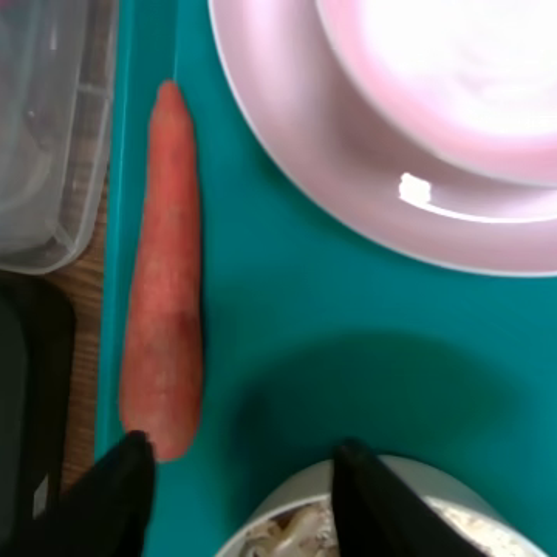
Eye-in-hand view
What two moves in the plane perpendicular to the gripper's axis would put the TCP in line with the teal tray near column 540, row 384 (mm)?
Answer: Right 100 mm / down 33 mm
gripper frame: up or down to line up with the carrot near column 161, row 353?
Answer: Down
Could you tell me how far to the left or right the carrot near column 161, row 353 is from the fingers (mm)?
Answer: Left 26 mm
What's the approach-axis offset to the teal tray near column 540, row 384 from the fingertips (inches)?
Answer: About 2.5 in
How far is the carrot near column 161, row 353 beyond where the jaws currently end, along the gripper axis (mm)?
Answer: About 67 mm
